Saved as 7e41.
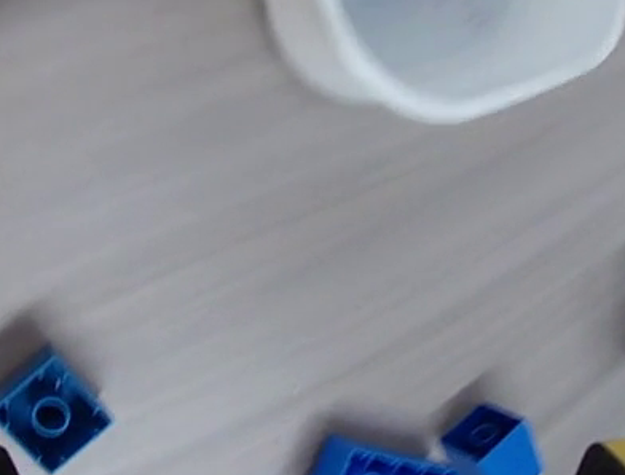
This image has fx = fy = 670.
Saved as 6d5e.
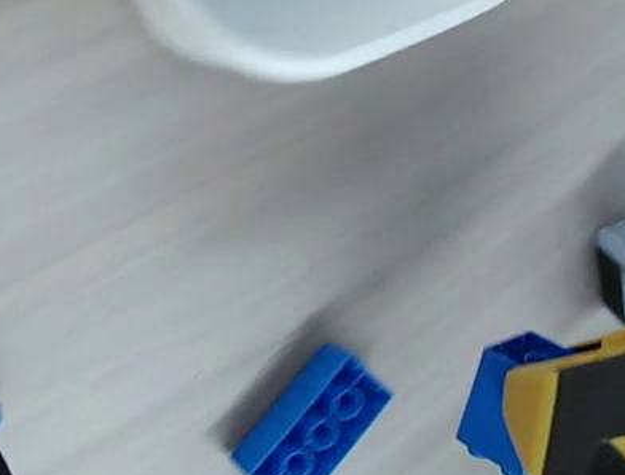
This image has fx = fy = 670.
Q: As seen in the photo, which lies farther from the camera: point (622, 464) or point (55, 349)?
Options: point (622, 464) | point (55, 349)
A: point (55, 349)
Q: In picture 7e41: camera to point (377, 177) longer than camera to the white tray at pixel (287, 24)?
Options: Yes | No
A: Yes
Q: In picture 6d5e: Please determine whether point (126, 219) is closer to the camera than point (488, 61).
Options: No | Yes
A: Yes
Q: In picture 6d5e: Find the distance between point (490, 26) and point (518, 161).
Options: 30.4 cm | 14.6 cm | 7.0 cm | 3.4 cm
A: 7.0 cm
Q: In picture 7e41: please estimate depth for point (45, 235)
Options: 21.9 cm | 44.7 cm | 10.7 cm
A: 21.9 cm
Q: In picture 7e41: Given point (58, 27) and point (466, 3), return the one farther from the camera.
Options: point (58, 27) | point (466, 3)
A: point (466, 3)
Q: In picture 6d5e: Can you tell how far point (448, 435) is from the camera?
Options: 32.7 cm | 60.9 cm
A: 32.7 cm
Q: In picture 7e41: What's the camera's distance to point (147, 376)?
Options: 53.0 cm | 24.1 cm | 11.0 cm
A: 24.1 cm
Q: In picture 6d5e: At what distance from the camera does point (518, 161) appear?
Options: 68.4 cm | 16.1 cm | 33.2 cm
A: 33.2 cm
